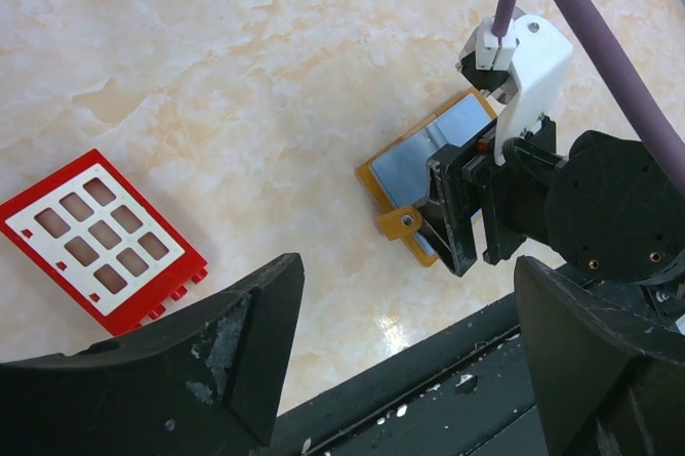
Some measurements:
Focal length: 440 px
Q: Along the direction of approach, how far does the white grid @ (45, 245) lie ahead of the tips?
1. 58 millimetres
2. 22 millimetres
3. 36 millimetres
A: 1.
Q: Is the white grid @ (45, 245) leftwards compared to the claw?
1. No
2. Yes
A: 2.
